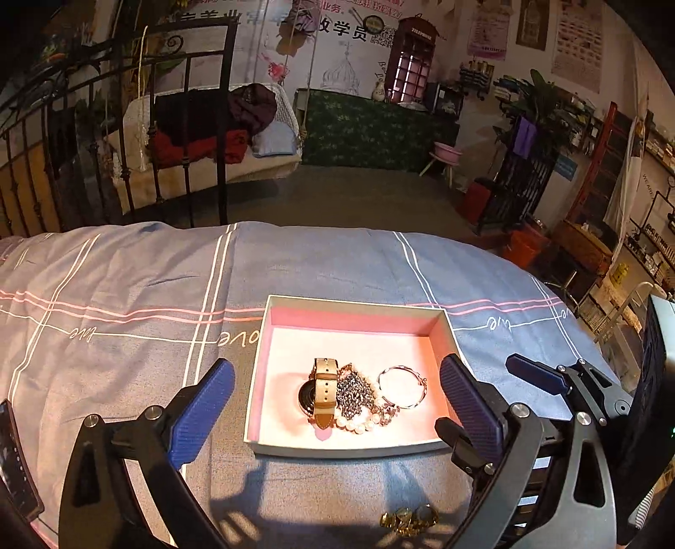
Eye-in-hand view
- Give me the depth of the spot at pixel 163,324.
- About 26.7 centimeters
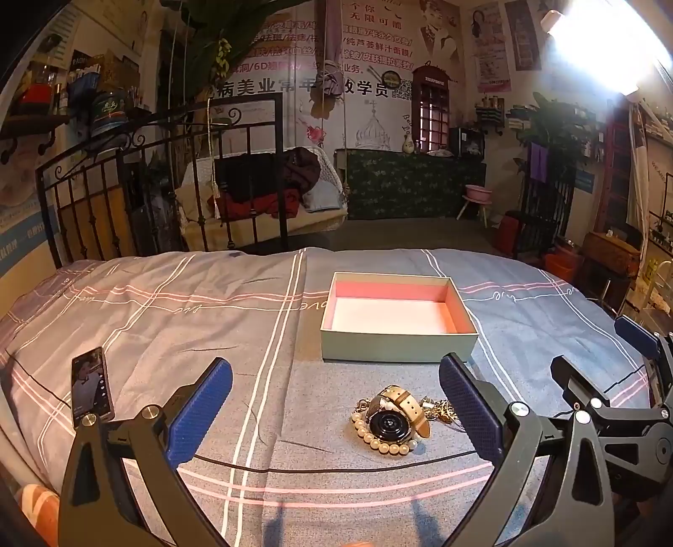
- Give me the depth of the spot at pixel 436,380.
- About 28.5 centimeters
